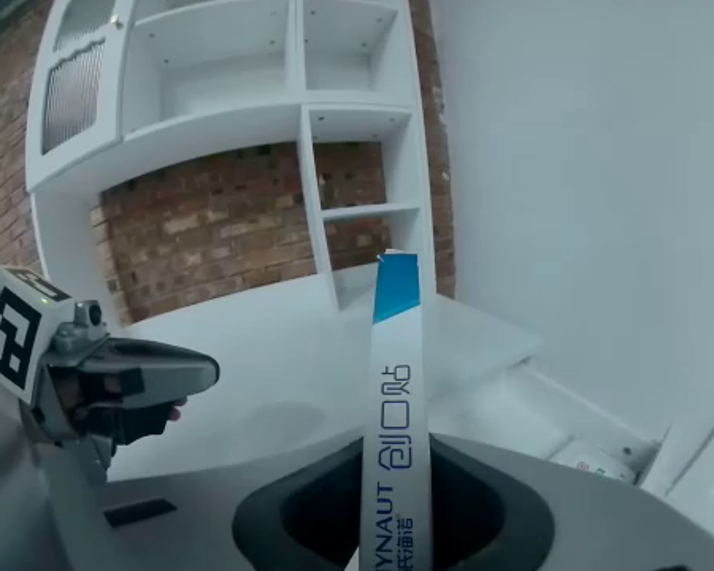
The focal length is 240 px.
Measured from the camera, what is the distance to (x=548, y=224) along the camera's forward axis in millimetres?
511

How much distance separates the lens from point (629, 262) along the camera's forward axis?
1.053ft

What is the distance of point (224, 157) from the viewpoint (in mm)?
708

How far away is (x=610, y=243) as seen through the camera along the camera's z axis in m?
0.359

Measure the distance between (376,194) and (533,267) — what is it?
586 mm

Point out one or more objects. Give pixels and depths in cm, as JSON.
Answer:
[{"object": "brick wall", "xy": [205, 232], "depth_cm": 74.3}, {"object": "box", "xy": [392, 430], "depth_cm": 8.2}]

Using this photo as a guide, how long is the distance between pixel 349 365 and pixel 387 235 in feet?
2.061

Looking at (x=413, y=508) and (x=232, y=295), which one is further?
(x=232, y=295)

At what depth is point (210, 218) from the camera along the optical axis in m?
0.739

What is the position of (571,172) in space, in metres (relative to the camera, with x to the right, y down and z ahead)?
(0.497, -0.296, 0.414)

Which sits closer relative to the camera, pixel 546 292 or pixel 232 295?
pixel 546 292

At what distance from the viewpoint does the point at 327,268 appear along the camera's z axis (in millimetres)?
579

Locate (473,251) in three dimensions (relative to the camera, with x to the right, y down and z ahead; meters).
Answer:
(0.430, -0.136, 0.826)

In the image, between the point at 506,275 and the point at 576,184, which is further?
the point at 506,275

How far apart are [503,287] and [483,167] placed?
41.4cm

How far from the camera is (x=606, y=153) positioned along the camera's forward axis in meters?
0.322

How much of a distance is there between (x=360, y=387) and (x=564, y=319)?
59.4 centimetres

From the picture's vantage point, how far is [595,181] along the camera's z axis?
0.364 meters
